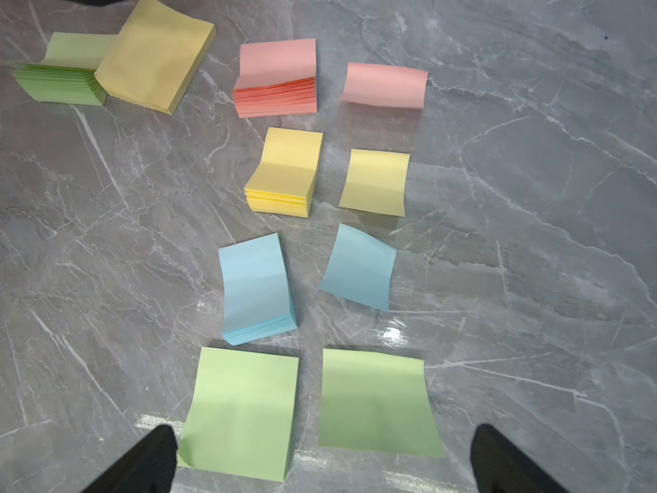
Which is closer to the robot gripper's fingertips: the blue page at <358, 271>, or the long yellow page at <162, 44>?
blue page
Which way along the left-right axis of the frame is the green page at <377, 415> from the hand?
right
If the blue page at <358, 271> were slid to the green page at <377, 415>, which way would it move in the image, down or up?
down
